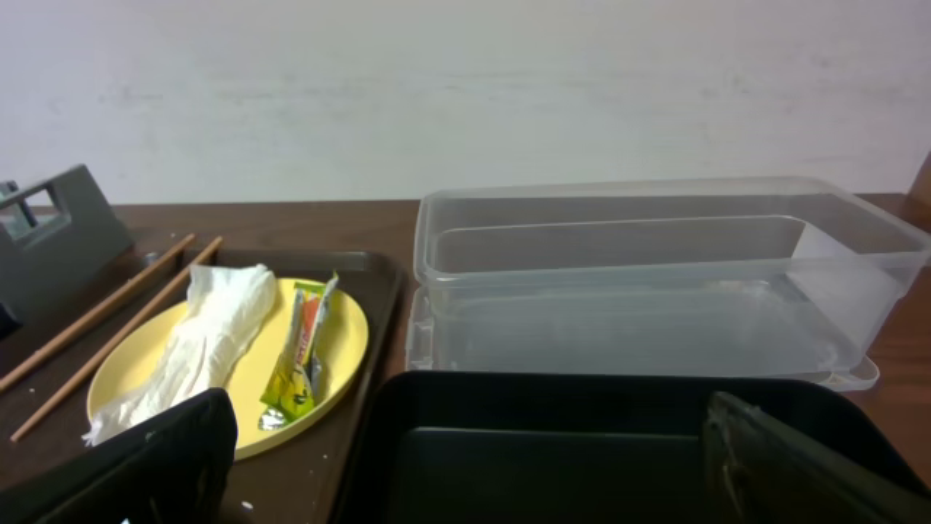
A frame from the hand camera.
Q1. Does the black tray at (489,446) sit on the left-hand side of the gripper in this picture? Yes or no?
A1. no

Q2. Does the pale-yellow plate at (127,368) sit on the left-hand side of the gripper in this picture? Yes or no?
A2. yes

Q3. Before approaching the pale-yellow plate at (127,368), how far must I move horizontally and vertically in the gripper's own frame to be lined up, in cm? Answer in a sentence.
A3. The alignment correction needed for the pale-yellow plate at (127,368) in gripper coordinates is 24.3 cm left and 14.1 cm down.

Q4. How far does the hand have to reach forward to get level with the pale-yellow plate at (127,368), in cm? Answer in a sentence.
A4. Ignoring sideways offset, the pale-yellow plate at (127,368) is ahead of the fingertips along the gripper's pointing direction by 20.1 cm.

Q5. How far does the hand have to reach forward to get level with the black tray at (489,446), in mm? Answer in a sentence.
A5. Along the gripper's pointing direction, the black tray at (489,446) lies ahead of the fingertips by 141 mm.

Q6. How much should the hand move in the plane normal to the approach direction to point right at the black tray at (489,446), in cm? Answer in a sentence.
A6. To line the gripper up with the black tray at (489,446) in its own frame, it should move 1.6 cm right and 15.0 cm down.

